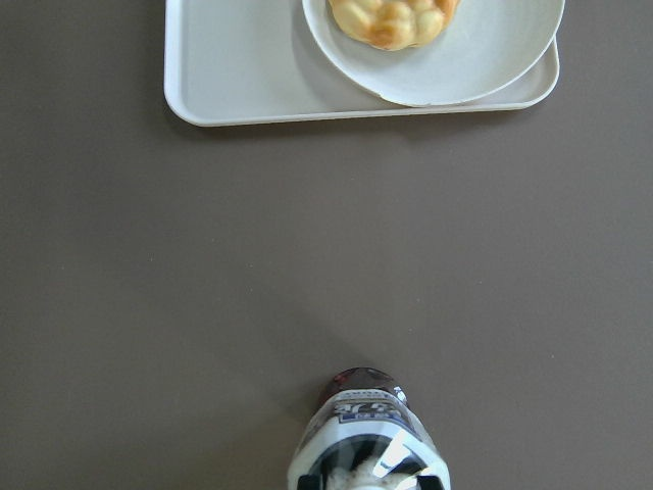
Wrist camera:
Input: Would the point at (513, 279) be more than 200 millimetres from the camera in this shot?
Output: yep
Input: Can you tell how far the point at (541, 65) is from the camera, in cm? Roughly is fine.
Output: 36 centimetres or so.
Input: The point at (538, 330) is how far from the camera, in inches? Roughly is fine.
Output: Estimated at 13 inches.
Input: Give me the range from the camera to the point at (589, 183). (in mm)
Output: About 353 millimetres.
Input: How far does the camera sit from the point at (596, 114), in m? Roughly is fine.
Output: It's about 0.36 metres away.
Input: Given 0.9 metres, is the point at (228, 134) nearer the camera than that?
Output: yep
